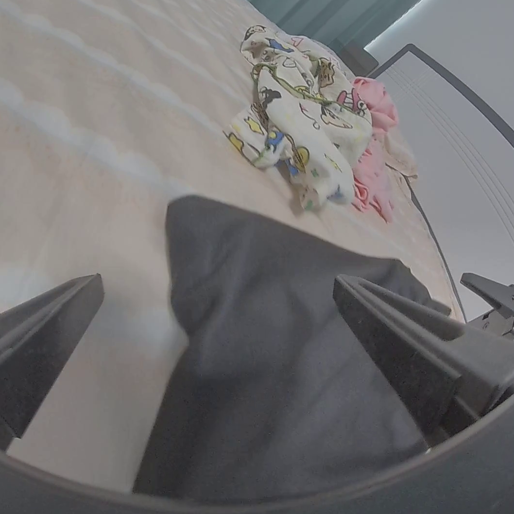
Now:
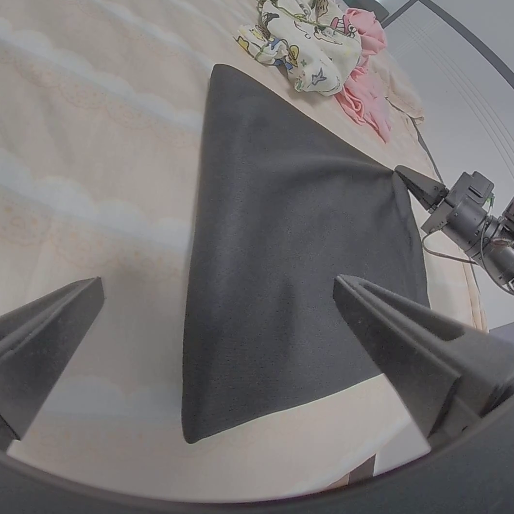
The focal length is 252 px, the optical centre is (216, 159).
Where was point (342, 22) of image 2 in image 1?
[351, 96]
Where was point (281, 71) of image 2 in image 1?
[283, 174]
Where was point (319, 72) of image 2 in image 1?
[337, 189]
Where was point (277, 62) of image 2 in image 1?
[279, 164]
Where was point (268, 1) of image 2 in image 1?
[265, 68]
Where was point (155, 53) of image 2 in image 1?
[99, 202]
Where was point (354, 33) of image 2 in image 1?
[364, 110]
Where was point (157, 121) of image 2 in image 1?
[99, 353]
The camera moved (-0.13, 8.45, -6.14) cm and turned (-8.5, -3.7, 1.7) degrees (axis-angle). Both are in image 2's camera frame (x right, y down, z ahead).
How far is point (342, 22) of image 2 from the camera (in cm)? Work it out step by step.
Match in image 1: (351, 96)
Lens distortion: too large to triangulate
Depth by eye ≈ 35.1 cm
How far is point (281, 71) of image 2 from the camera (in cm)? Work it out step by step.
Match in image 1: (283, 174)
Lens distortion: too large to triangulate
Depth by eye ≈ 29.5 cm
